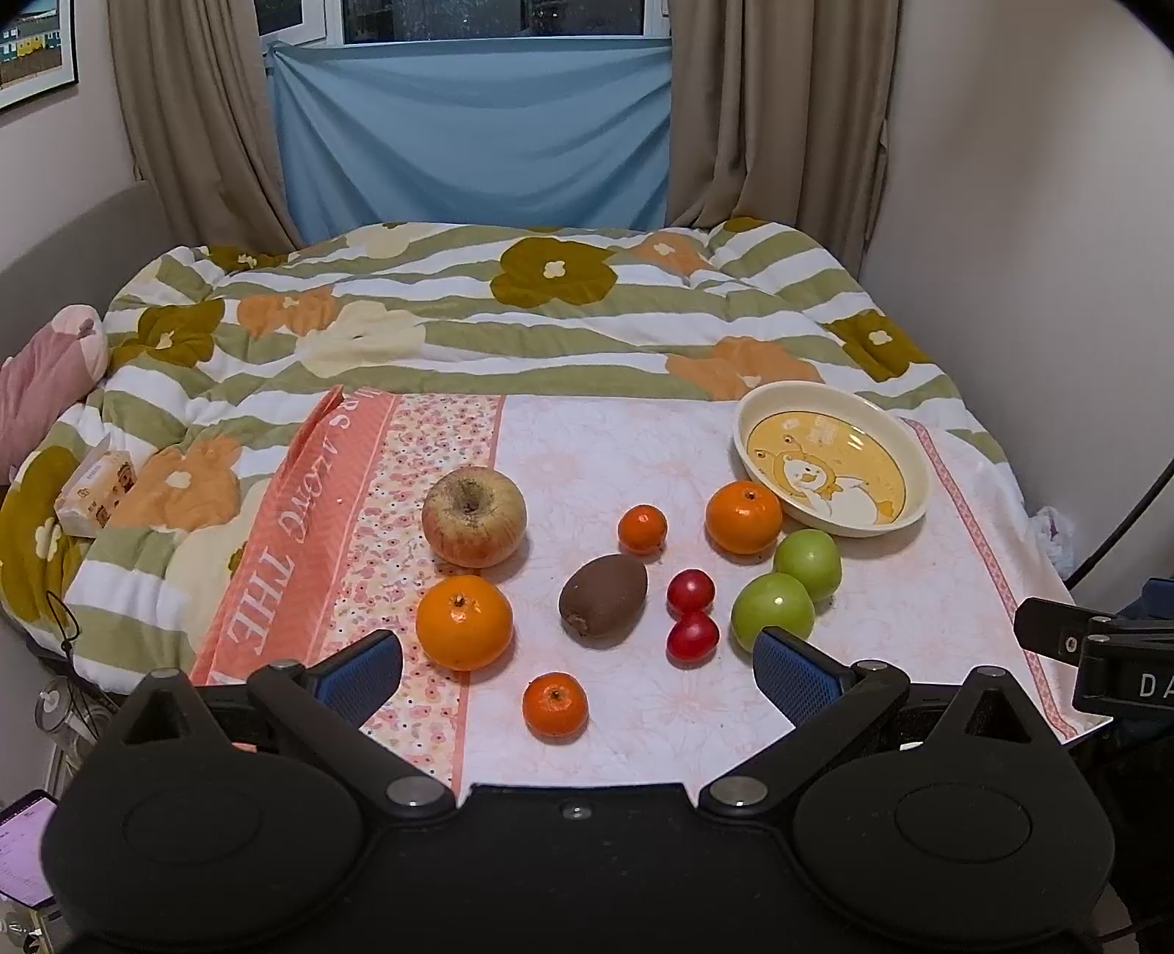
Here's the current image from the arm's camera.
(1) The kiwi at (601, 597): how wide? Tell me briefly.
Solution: Roughly 63mm.
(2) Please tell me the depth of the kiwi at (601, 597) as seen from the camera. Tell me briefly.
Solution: It's about 345mm away.
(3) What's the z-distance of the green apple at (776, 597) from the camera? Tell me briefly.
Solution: Approximately 331mm.
